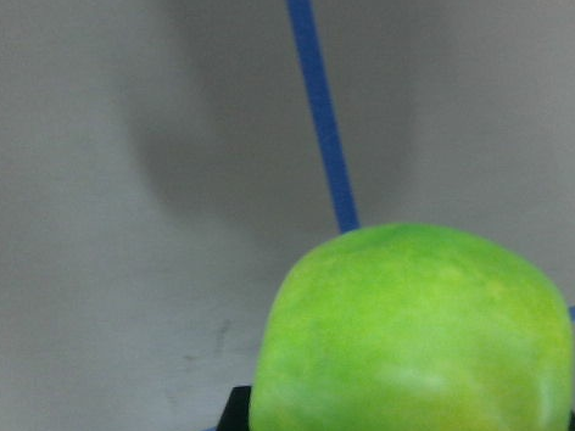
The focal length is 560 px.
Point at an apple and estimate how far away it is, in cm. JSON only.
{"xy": [413, 371], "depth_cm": 14.8}
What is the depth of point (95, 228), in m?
0.249
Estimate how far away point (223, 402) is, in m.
0.280
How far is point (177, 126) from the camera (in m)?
0.243
